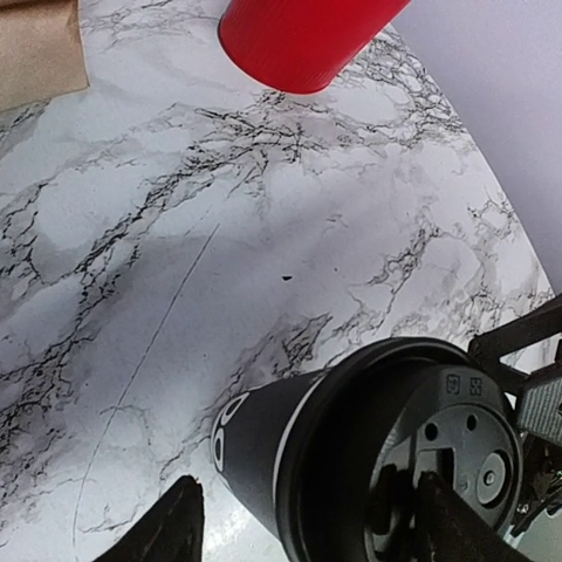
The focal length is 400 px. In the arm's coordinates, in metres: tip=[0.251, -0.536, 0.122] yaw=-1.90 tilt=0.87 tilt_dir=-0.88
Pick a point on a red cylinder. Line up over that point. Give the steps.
Red cylinder: pixel (293, 43)
Going straight down, the gripper lands at: (308, 494)
Gap right in the image ≈ 0.034 m, after correcting for the viewing angle (in raw pixels, the point is left of the landing spot)
Gap up in the image ≈ 0.245 m
Image right, in the arm's axes = (cos(yaw), sin(yaw)) = (cos(-1.90), sin(-1.90)) = (-0.323, -0.946)
Image up, in the arm's axes = (-sin(yaw), cos(yaw)) = (0.946, -0.323)
Move = gap right * image right + gap up * image up = 0.034 * (-0.323, -0.946) + 0.245 * (0.946, -0.323) = (0.221, -0.111) m
Goal = tip + move = (0.251, -0.536) + (0.221, -0.111) = (0.472, -0.647) m
Length of the move = sqrt(0.221^2 + (-0.111)^2) = 0.247 m
Lined up already (within 0.02 m)? 0.247 >= 0.02, so no
